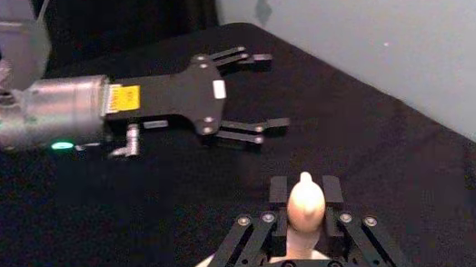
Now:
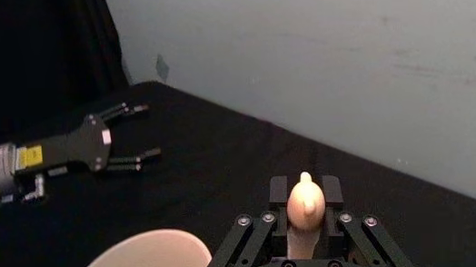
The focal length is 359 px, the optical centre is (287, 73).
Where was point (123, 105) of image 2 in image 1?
[240, 50]
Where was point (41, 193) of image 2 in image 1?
[133, 152]
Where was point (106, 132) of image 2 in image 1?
[219, 82]
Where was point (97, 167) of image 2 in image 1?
[206, 130]
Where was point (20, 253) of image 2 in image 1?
[101, 206]
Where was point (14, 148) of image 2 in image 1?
[107, 83]
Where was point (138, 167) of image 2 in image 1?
[258, 140]
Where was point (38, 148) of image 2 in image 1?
[135, 89]
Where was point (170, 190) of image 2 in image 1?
[275, 164]
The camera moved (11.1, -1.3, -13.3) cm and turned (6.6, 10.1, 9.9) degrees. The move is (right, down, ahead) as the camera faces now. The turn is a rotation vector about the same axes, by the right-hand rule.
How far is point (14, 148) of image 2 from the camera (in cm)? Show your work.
Match in image 1: (107, 83)
Lens distortion: small
Without the rotation = (107, 83) rotated by (-6.6, -10.1, -9.9) degrees = (25, 169)
Disparity in y = 169 - 148 = 21 px
Pixels from centre = 169 - 73 = 96 px
Depth = (focal length * move down - pixels from centre * move ahead) / disparity = (359 * (-1.3) - 96 * (-13.3)) / 21 = (-466.7 - (-1276.8)) / 21 = 810.1 / 21 = 38.6 cm
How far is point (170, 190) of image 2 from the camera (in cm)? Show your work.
Match in image 1: (275, 164)
Lens distortion: small
Without the rotation = (275, 164) rotated by (-6.6, -10.1, -9.9) degrees = (230, 218)
Disparity in x = 230 - 170 = 60 px
Pixels from centre = 230 - 287 = -57 px
Depth = (focal length * move right - pixels from centre * move ahead) / disparity = (359 * 11.1 - (-57) * (-13.3)) / 60 = (3984.9 - 758.1) / 60 = 3226.8 / 60 = 53.8 cm
